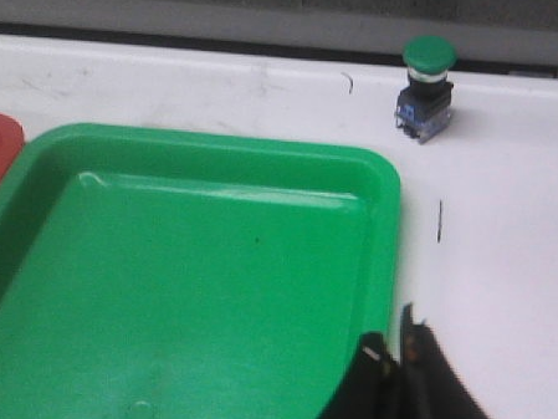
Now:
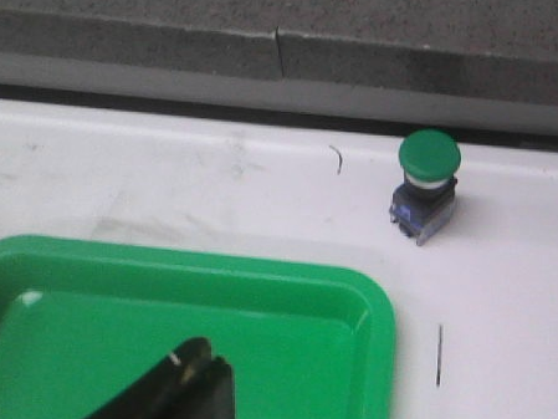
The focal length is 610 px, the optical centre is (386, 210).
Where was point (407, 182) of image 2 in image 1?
[410, 81]
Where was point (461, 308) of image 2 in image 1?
[458, 191]
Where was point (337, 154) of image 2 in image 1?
[348, 79]
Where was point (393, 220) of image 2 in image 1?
[398, 125]
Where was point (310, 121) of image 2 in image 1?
[323, 58]
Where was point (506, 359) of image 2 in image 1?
[498, 227]
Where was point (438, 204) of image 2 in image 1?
[437, 102]
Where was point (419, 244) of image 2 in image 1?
[421, 143]
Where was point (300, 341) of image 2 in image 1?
[319, 212]
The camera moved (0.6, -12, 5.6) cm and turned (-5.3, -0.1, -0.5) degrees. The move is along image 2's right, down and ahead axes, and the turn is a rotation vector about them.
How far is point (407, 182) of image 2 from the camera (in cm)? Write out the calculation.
Same point in image 1: (410, 81)
Lens distortion: small
With the camera's turn undone = (410, 81) rotated by (5.3, 0.1, 0.5) degrees = (413, 21)
Shift in y = 21 - 182 = -161 px
Pixels from centre = 21 - 210 = -189 px
Depth = (focal length * move down - pixels from centre * move ahead) / shift = (610 * (-12) - (-189) * 5.6) / (-161) = (-7320 - (-1058.4)) / (-161) = -6261.6 / (-161) = 38.9 cm
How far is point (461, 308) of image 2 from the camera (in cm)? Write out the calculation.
Same point in image 1: (458, 191)
Lens distortion: small
With the camera's turn undone = (458, 191) rotated by (5.3, 0.1, 0.5) degrees = (460, 135)
Shift in y = 135 - 308 = -173 px
Pixels from centre = 135 - 210 = -75 px
Depth = (focal length * move down - pixels from centre * move ahead) / shift = (610 * (-12) - (-75) * 5.6) / (-173) = (-7320 - (-420)) / (-173) = -6900 / (-173) = 39.9 cm
